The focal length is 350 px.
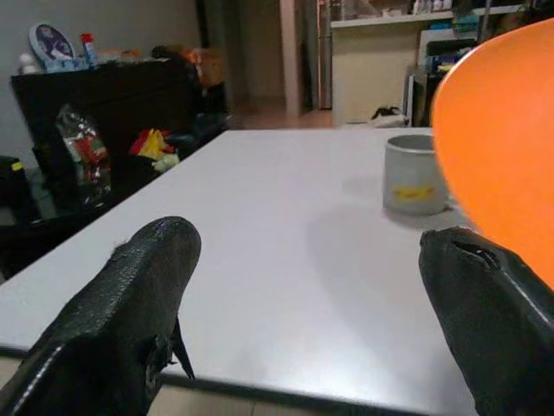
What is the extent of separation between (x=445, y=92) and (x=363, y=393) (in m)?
0.20

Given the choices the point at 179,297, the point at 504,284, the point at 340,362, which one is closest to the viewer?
the point at 504,284

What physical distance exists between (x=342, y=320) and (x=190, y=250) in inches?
8.42

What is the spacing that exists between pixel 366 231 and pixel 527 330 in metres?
0.34

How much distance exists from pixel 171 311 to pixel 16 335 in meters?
0.30

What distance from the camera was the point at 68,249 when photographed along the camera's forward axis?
1.369 feet

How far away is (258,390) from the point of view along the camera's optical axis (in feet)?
0.78

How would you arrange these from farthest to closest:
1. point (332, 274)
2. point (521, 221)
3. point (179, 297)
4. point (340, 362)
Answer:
point (332, 274)
point (340, 362)
point (521, 221)
point (179, 297)

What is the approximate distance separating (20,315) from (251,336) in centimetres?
21.7

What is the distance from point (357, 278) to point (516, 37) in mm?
220

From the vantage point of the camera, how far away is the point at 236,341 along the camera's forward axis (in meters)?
0.28

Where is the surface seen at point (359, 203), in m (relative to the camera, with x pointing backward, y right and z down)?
(-0.459, 0.103, -0.007)

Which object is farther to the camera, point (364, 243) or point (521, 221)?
point (364, 243)

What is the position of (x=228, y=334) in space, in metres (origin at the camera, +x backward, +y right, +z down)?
(-0.284, -0.042, 0.102)

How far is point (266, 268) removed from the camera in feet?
1.17

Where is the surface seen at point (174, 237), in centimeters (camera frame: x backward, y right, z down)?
(-8.9, -2.7, 0.7)

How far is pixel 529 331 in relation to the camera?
0.06 m

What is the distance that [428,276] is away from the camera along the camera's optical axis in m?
0.10

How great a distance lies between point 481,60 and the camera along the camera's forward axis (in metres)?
0.23

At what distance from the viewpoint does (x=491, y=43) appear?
0.750ft

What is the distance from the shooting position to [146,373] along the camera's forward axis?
0.07m

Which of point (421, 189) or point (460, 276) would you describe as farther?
point (421, 189)

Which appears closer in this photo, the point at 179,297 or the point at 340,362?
the point at 179,297
